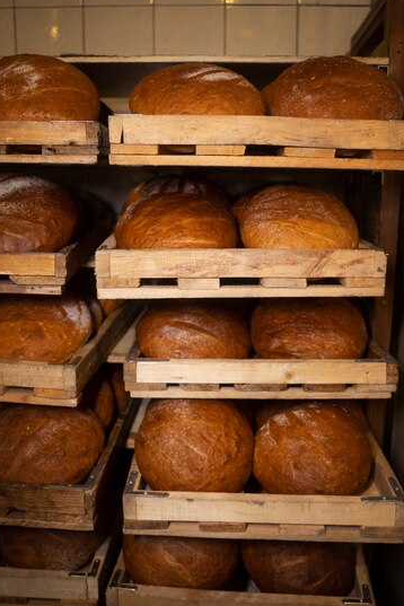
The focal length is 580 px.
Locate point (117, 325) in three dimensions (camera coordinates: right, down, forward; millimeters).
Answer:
(-392, 106, 2689)

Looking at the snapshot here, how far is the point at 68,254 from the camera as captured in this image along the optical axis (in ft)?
6.88

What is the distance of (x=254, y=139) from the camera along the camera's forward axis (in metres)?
1.87

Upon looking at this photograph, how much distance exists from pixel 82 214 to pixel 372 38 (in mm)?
1525

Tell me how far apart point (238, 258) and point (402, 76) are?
954 millimetres

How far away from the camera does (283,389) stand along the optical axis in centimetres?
203

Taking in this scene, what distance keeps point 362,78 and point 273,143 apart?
380mm

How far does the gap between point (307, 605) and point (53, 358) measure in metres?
1.30

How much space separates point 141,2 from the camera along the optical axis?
2.97 m

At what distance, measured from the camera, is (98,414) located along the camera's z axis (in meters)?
2.48

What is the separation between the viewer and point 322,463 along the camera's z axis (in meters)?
2.03

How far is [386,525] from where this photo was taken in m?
1.97

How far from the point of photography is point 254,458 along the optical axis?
215 centimetres

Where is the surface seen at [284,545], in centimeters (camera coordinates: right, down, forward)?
(31, 91, 214)

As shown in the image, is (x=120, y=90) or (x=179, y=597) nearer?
(x=179, y=597)

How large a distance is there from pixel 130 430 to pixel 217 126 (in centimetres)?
147

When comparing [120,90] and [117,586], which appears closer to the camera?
[117,586]

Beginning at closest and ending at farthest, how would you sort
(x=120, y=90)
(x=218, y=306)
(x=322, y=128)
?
(x=322, y=128) < (x=218, y=306) < (x=120, y=90)

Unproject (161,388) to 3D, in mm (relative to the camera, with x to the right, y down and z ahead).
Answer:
(-143, 307, 2054)

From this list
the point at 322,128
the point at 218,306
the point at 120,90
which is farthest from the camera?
the point at 120,90

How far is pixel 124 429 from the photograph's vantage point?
261cm

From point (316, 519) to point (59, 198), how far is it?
1.58m
